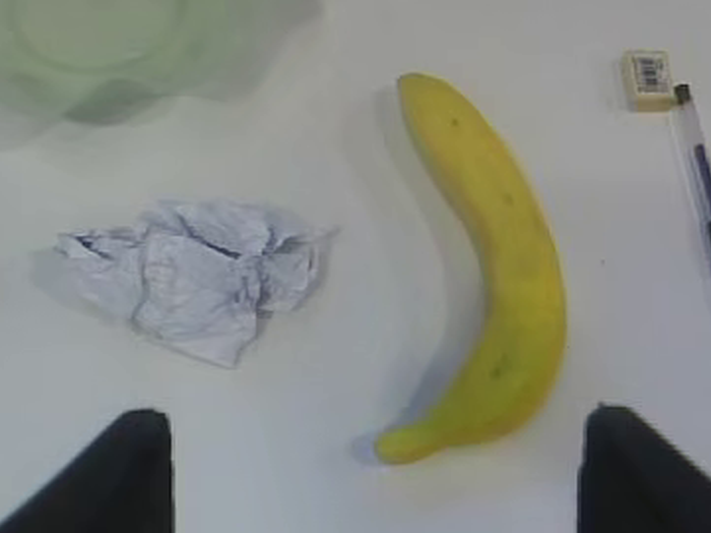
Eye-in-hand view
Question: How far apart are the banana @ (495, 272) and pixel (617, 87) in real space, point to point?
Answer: 6.0 in.

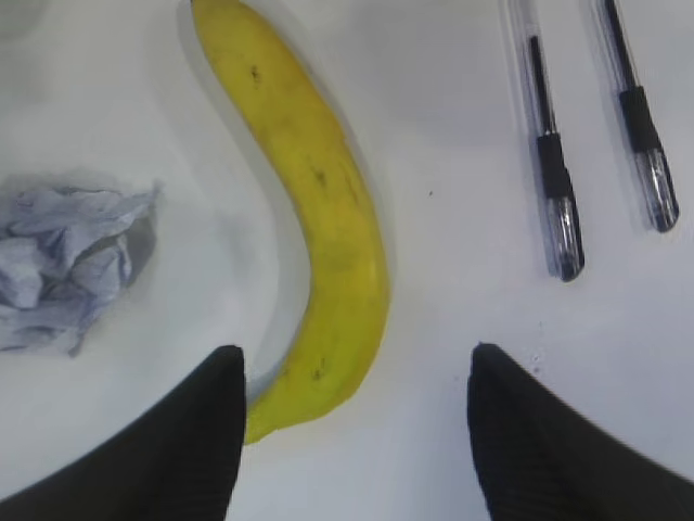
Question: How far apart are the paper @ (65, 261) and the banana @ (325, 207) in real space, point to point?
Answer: 4.2 in.

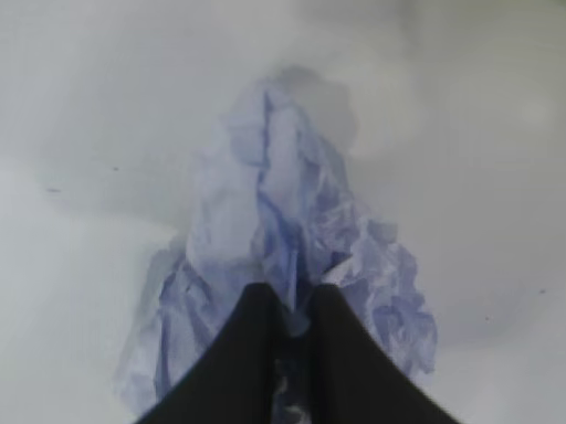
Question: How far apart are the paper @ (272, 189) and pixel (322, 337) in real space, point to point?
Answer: 1.6 in.

